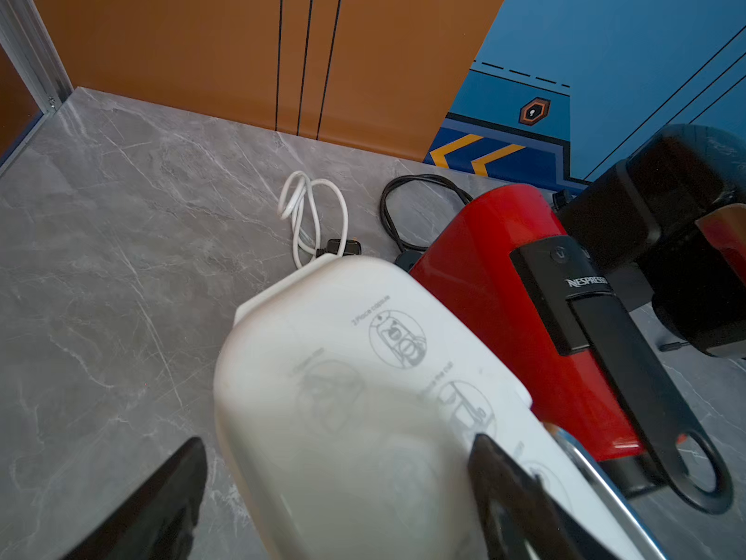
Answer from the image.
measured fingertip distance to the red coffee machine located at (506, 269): 18.9 cm.
